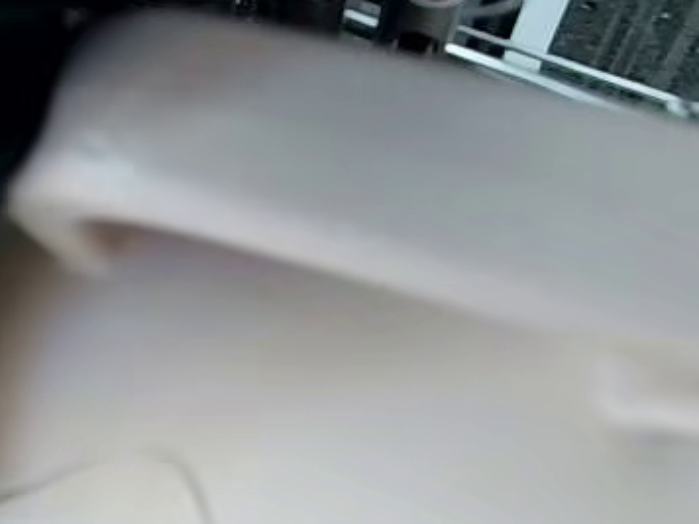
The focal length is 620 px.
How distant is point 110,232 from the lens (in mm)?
66

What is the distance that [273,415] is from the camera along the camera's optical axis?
3.16 inches

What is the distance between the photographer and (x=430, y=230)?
6.3 centimetres

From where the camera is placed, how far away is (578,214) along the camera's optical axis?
0.067 m

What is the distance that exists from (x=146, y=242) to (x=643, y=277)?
0.170 ft

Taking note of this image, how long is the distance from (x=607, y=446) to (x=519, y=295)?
30 mm

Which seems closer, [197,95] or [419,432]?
[197,95]

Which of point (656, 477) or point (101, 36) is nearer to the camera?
point (101, 36)

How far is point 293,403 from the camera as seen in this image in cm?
8.0

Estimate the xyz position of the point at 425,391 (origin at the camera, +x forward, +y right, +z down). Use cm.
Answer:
(8.1, 0.9, 1.6)

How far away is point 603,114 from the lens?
0.225 feet

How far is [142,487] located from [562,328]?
56 millimetres

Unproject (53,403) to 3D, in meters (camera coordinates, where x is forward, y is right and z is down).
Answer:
(0.078, -0.039, 0.019)

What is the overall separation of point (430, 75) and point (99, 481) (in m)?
0.067

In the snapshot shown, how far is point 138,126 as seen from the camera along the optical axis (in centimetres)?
5.8

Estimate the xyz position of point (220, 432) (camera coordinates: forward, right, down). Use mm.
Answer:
(80, -17, 22)

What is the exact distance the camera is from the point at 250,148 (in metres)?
0.060

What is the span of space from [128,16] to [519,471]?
0.071 metres

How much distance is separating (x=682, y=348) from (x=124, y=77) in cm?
6.2

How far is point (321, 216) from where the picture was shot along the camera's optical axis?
0.061 metres

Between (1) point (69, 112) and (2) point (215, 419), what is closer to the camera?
(1) point (69, 112)
